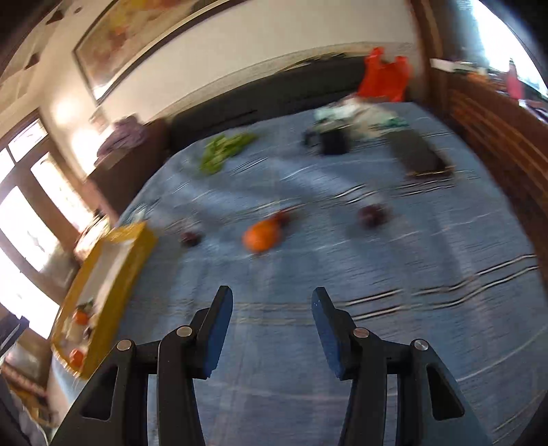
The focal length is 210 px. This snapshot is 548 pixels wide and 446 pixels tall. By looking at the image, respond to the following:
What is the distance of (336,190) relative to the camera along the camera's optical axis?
280 mm

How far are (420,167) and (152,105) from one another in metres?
2.17

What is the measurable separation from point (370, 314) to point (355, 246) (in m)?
0.08

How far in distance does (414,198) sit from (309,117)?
406 millimetres

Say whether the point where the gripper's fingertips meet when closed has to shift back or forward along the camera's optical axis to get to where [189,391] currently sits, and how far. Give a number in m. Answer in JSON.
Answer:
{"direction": "back", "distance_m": 0.082}

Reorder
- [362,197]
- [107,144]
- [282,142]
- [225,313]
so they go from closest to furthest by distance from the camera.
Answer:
[225,313]
[362,197]
[282,142]
[107,144]

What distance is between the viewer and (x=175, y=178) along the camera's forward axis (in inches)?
21.26

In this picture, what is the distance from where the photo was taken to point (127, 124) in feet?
3.62

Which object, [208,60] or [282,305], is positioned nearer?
[282,305]

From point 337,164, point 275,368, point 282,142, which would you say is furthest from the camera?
point 282,142

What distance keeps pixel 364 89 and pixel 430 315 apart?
115.2cm

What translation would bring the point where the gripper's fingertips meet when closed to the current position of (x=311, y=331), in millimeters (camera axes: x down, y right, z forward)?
(48, 35, 44)

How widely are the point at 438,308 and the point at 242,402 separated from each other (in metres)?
0.19

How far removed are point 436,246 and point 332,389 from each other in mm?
172

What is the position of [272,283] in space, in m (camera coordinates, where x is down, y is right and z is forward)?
(0.050, 0.001, 0.223)

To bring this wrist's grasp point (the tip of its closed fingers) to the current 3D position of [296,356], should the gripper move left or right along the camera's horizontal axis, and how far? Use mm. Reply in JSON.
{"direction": "right", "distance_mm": 21}

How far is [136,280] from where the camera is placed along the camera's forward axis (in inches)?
12.07

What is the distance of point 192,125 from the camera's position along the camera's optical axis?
4.648 feet

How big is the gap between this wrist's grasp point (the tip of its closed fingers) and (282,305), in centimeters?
7.9

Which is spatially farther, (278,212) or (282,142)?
(282,142)

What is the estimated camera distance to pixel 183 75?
1.27 metres

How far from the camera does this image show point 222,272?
257mm

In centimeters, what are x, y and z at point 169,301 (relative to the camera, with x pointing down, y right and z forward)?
(8.7, -13.8, 25.4)

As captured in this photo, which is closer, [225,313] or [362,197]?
[225,313]

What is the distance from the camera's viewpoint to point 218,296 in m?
0.10

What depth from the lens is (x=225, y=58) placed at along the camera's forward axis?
1161 millimetres

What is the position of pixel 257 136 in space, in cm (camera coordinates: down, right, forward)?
(-27.5, -3.6, 53.2)
